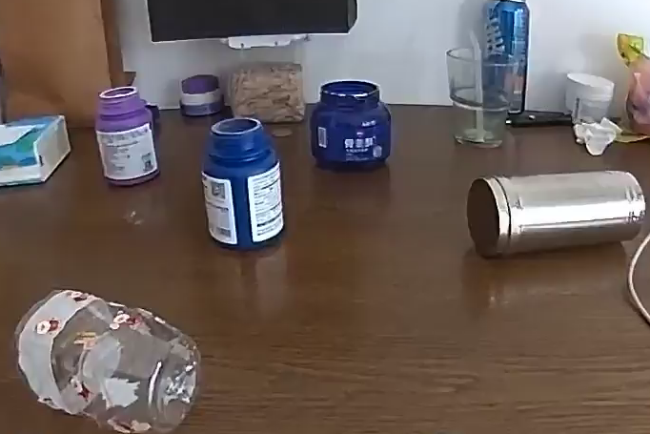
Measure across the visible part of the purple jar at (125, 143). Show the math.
Physical size ≈ 10.8 cm
Edge pixels: (117, 86), (132, 185)
Apparent size = √((132 − 117)² + (185 − 86)²) = 100 px
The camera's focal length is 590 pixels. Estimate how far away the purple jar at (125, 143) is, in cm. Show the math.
Distance from the camera = focal length × physical size / apparent size = 590 × 10.8 / 100 = 63.7 cm
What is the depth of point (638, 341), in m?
0.34
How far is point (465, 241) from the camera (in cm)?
47.0
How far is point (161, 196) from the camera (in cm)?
59.6
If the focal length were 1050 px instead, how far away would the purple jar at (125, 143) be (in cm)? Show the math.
Distance from the camera = focal length × physical size / apparent size = 1050 × 10.8 / 100 = 113.4 cm
